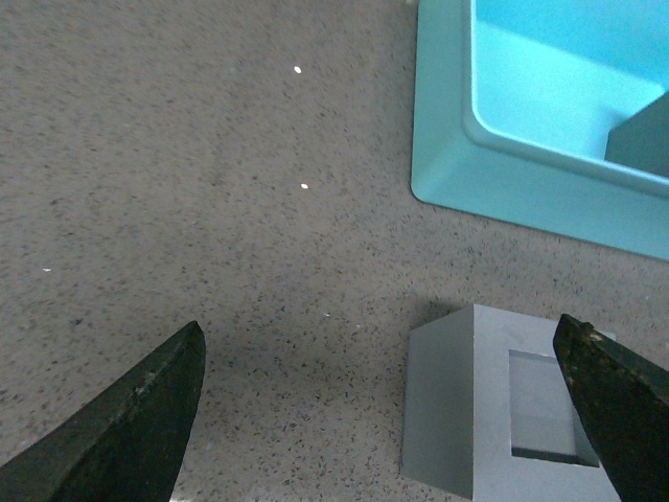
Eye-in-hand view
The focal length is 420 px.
Which is closest to the camera between the spot at pixel <156, 78> and the spot at pixel <132, 431>?
The spot at pixel <132, 431>

Distance of the spot at pixel <235, 252> from the lens in inches?
10.6 inches

Give me the depth of the spot at pixel <252, 317>. Report lengths in inches.
10.2 inches

Is the spot at pixel <139, 342> more than 5 inches from where the picture was taken?
Yes

Please report the distance between the lens and the spot at pixel <406, 241>. Report lengths in inches.
12.1 inches

Checking: how far is the spot at pixel <259, 35> from my camera right now in inches?
13.5 inches

